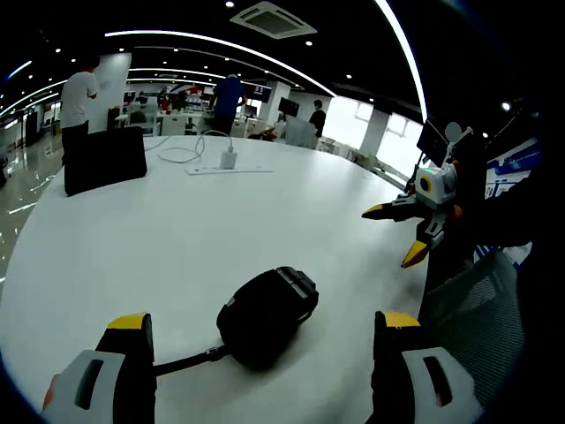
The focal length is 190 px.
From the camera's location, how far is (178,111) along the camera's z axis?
2.710 metres

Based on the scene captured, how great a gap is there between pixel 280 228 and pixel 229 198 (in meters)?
0.133

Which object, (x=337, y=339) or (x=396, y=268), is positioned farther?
(x=396, y=268)

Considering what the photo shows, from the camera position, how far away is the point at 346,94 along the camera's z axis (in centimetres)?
475.6

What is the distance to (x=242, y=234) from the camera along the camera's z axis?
0.306 metres

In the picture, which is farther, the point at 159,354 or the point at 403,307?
the point at 403,307

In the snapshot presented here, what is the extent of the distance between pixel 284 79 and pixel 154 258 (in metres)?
6.845

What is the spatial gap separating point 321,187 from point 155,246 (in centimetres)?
56.4

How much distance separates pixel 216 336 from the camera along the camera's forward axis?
0.157 m

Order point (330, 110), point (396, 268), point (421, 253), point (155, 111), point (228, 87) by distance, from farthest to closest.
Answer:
point (330, 110) → point (228, 87) → point (155, 111) → point (396, 268) → point (421, 253)

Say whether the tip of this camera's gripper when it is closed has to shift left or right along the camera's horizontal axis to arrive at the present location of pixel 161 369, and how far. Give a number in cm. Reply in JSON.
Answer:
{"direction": "left", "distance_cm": 10.0}

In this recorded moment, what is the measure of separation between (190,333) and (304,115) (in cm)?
740.3

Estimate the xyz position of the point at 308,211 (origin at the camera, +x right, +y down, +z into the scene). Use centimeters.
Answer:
(8.6, -3.3, 44.7)

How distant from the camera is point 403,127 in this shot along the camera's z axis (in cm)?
393.1

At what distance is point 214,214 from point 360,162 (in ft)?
17.788

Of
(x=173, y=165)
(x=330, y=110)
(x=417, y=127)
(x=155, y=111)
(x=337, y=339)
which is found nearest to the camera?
(x=337, y=339)

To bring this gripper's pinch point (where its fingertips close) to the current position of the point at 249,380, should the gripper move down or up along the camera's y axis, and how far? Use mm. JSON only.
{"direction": "down", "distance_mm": 82}

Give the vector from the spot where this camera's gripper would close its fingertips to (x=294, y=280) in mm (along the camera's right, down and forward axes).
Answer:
(12, -18, 20)

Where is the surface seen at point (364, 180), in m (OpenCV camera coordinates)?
(0.592, -0.290, 1.095)

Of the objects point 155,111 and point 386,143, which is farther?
point 386,143

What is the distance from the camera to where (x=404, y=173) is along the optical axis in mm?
4255

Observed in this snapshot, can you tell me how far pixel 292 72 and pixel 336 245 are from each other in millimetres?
6118

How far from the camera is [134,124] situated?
6.518ft

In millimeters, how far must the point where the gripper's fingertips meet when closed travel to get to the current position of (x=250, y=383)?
88

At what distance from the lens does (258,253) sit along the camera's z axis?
278 millimetres

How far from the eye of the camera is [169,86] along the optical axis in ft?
14.170

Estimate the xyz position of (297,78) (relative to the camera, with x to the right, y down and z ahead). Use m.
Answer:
(0.773, -4.701, 4.631)
